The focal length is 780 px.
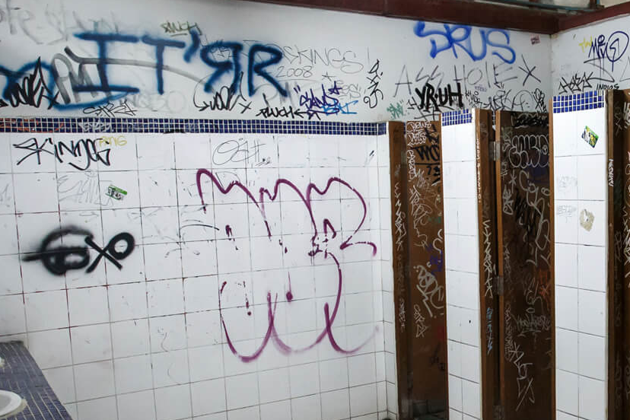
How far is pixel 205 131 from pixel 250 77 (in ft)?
1.68

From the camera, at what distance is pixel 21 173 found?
511cm

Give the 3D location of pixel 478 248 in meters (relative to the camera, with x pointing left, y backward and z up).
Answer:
(-1.05, -4.88, -0.24)

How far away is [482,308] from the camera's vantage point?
490cm

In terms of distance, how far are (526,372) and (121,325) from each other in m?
2.66

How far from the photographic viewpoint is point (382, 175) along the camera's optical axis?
5.97 metres

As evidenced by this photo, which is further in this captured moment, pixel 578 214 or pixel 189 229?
pixel 189 229

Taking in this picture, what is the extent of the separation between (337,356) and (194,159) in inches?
70.4

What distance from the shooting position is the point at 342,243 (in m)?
5.95

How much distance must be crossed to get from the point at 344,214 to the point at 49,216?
6.41 ft

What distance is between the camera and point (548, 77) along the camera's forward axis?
7.01 meters

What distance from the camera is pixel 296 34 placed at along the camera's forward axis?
5871 millimetres

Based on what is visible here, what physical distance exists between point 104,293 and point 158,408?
85cm

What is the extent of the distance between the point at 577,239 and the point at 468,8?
10.0 feet

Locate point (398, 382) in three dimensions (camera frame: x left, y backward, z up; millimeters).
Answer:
(-649, -5974, -1333)

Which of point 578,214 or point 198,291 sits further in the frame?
point 198,291

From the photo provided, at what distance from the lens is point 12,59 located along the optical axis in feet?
16.8

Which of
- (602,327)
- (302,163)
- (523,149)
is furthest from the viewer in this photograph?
(302,163)

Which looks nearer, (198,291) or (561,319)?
(561,319)

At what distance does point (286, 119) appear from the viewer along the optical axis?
19.0 ft

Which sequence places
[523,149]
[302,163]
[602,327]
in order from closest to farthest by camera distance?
[602,327] → [523,149] → [302,163]

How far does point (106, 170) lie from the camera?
5296mm

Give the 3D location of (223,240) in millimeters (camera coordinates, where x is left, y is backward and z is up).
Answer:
(591, -5596, -217)
